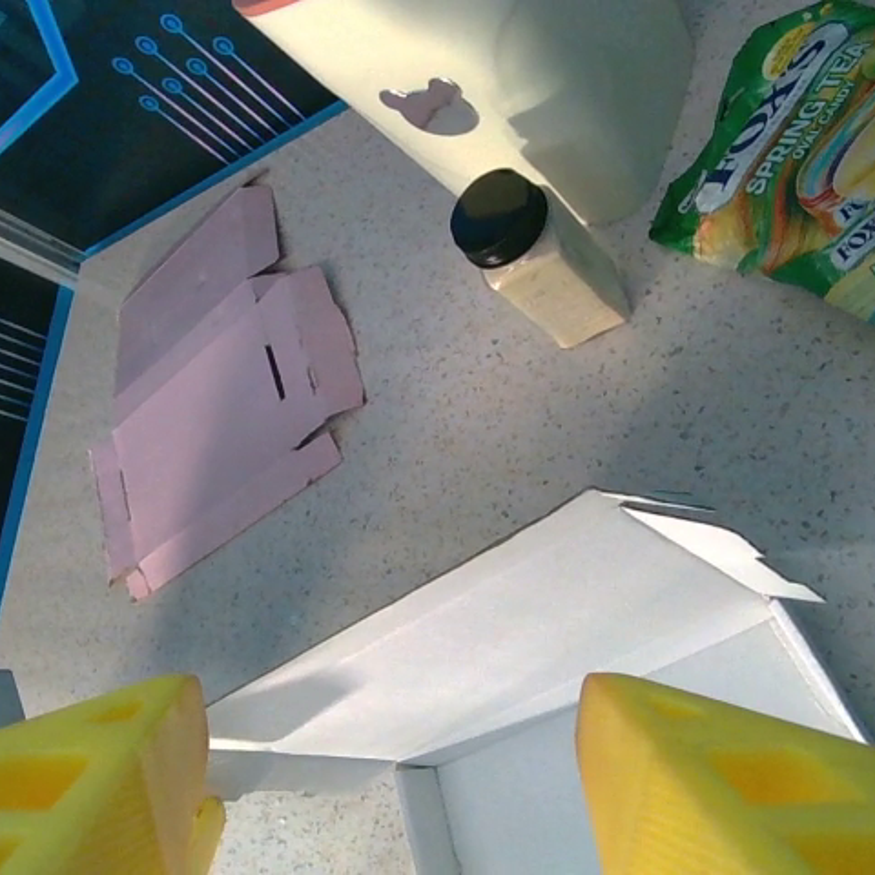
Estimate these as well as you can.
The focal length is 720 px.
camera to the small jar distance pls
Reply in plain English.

The small jar lies at roughly 31.5 centimetres from the camera.

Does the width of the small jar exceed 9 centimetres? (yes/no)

No.

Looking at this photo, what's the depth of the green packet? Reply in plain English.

The distance from the camera to the green packet is 29.2 centimetres.

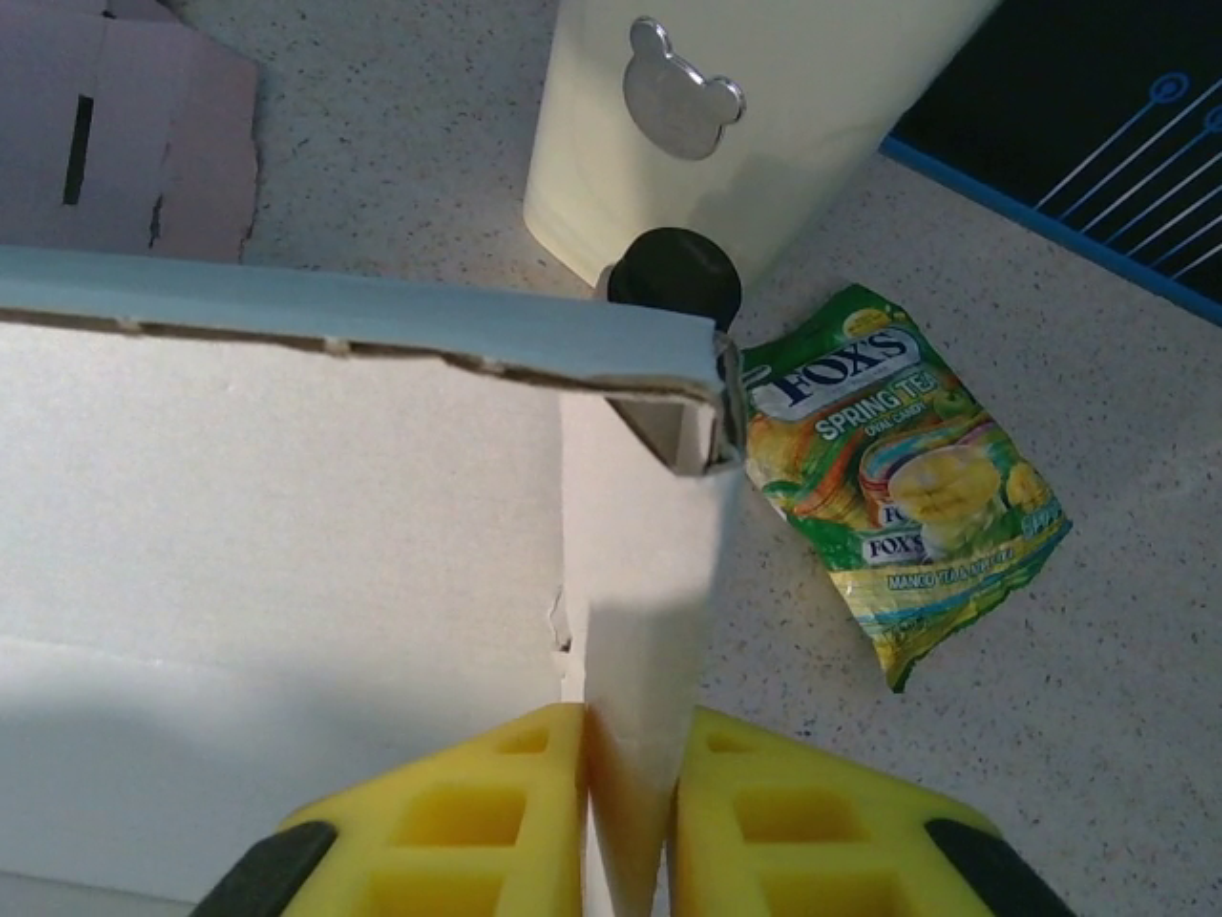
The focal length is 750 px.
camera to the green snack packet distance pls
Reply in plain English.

The green snack packet lies at roughly 31.3 centimetres from the camera.

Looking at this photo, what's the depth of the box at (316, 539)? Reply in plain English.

The distance from the camera to the box at (316, 539) is 12.7 centimetres.

